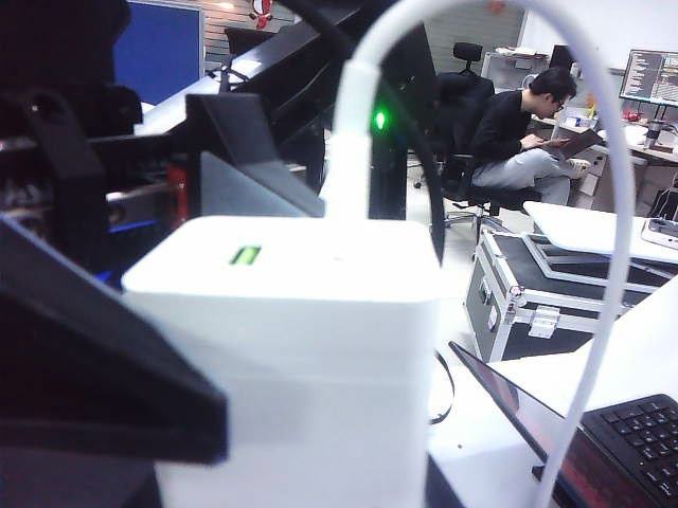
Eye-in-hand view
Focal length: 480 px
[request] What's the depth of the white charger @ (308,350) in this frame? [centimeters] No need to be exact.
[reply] 6 cm
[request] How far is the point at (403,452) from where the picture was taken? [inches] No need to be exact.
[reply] 3 in
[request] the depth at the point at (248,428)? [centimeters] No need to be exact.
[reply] 7 cm
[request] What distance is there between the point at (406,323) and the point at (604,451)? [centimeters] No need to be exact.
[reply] 59 cm
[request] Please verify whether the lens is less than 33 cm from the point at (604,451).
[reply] No
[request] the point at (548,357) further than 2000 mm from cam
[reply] No
